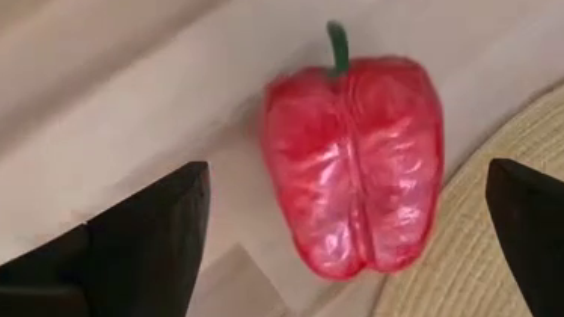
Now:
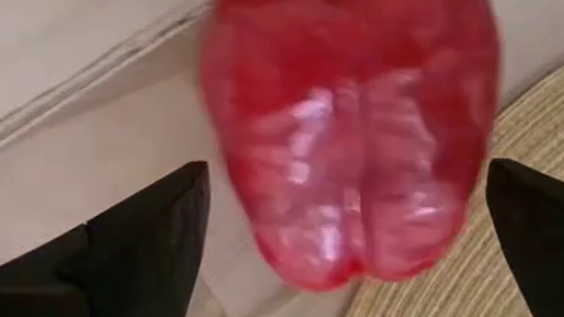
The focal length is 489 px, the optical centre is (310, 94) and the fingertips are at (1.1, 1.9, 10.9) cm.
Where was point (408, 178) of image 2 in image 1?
[392, 198]
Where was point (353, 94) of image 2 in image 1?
[351, 147]
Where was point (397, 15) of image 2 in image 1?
[376, 98]
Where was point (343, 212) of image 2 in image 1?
[351, 223]
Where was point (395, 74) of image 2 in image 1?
[377, 133]
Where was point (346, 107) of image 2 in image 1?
[348, 155]
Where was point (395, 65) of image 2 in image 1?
[377, 128]
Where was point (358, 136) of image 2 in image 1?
[357, 173]
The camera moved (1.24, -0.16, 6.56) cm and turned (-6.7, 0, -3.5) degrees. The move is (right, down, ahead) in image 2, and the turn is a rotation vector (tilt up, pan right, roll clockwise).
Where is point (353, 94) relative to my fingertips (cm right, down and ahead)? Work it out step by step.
Same point in image 1: (351, 147)
Lens distortion: small
With the camera's turn undone = (351, 147) rotated by (6.7, 0, 3.5) degrees = (349, 92)
Disparity in x = 349 − 353 = -4 px, too small to triangulate
Depth ≈ 10.2 cm
Right of the camera = (x − centre x) × depth ÷ focal length = (353 − 310) × 10.2 ÷ 489 = 0.9 cm
Down from the camera = (y − centre y) × depth ÷ focal length = (94 − 94) × 10.2 ÷ 489 = 0.0 cm
From the fingertips = (right, down, depth) − fingertips = (0.9, 0.0, 10.2) − (1.1, 1.9, 10.9) = (-0.2, -1.9, -0.7) cm
Between the fingers? no
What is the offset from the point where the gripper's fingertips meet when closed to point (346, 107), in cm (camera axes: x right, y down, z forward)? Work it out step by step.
Same point in image 1: (348, 155)
Lens distortion: small
With the camera's turn undone = (348, 155) rotated by (6.7, 0, 3.5) degrees = (346, 100)
Disparity in y = 100 − 107 = -7 px, too small to triangulate
Depth ≈ 10.2 cm
Right of the camera = (x − centre x) × depth ÷ focal length = (346 − 310) × 10.2 ÷ 489 = 0.8 cm
Down from the camera = (y − centre y) × depth ÷ focal length = (107 − 94) × 10.2 ÷ 489 = 0.3 cm
From the fingertips = (right, down, depth) − fingertips = (0.8, 0.3, 10.2) − (1.1, 1.9, 10.9) = (-0.3, -1.6, -0.7) cm
Between the fingers? maybe
